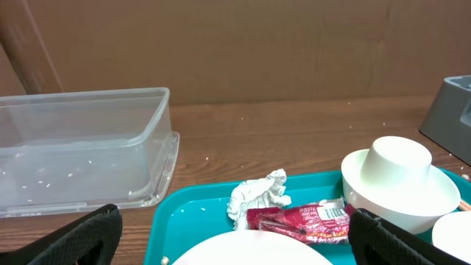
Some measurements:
Relative to the end effector, the red wrapper located at (313, 223) falls on the right.
In this image, the depth of the red wrapper located at (313, 223) is roughly 26.6cm.
